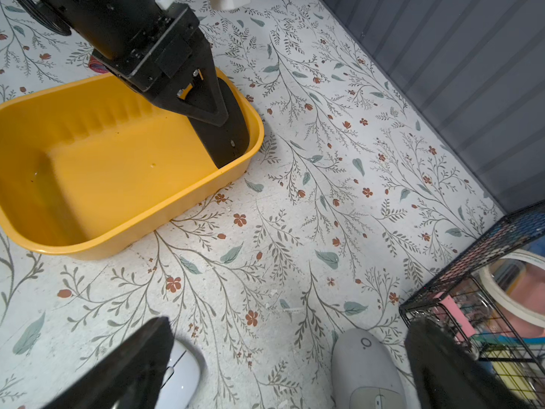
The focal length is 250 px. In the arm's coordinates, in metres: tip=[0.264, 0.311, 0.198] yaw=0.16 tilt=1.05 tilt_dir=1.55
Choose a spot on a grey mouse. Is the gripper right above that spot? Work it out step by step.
Grey mouse: pixel (369, 394)
Where the gripper would land: (238, 346)
Error right in the image ≈ 0.119 m
Error up in the image ≈ -0.035 m
Image right, in the arm's axes = (cos(yaw), sin(yaw)) = (cos(0.16), sin(0.16)) = (0.987, 0.159)
Image up, in the arm's axes = (-sin(yaw), cos(yaw)) = (-0.159, 0.987)
Move = error right × image right + error up × image up = 0.119 × (0.987, 0.159) + (-0.035) × (-0.159, 0.987) = (0.123, -0.016) m
Goal = tip + move = (0.264, 0.311) + (0.123, -0.016) = (0.387, 0.295) m
Length of the move = √(0.123² + (-0.016)²) = 0.124 m
Lined up (within 0.02 m)? 0.124 ≥ 0.02, so no
